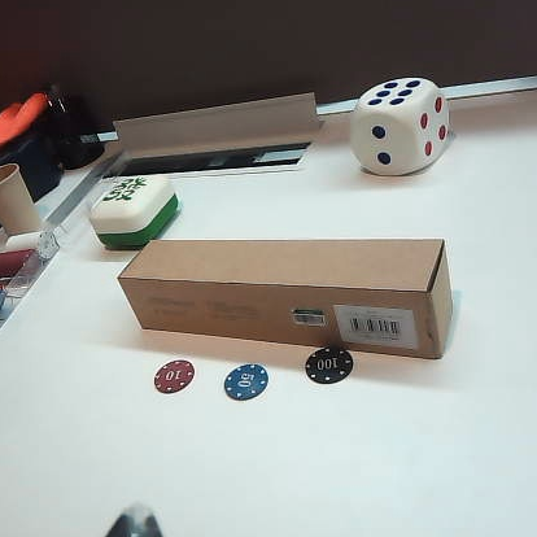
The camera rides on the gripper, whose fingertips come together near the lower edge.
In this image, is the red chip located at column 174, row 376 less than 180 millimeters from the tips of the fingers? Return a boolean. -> False
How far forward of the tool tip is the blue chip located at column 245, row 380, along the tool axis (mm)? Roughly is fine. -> 324
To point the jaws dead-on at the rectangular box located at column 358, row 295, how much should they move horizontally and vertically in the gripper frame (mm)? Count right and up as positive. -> 128, -156
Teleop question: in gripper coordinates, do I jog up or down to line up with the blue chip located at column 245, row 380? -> down
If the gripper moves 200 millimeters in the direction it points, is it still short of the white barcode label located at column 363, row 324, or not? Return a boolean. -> True
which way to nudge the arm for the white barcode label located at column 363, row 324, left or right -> right
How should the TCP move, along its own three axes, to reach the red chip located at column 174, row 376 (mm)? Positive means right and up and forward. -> -14, -269, 353
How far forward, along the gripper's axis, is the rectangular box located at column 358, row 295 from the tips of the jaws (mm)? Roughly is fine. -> 318
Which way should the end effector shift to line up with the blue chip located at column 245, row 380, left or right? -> right
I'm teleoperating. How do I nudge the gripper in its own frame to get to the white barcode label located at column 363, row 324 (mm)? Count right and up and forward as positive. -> 137, -185, 319
